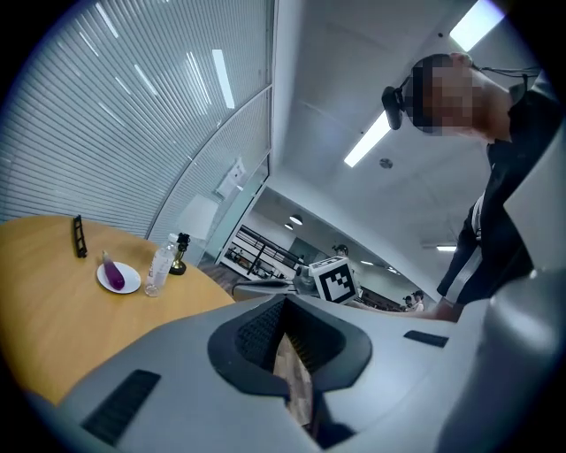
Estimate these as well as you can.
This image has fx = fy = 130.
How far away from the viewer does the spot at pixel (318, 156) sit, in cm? The spot at pixel (318, 156) appears at a camera distance of 244.5 cm.
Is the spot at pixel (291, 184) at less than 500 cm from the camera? Yep
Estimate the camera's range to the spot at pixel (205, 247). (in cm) The spot at pixel (205, 247) sits 177.2 cm from the camera.
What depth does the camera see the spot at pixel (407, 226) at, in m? The camera is separated from the spot at pixel (407, 226) by 2.665 m.
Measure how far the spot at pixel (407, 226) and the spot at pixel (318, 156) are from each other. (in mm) The vector from the spot at pixel (407, 226) to the spot at pixel (318, 156) has a length of 2816 mm.
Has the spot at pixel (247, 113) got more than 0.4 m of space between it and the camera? Yep
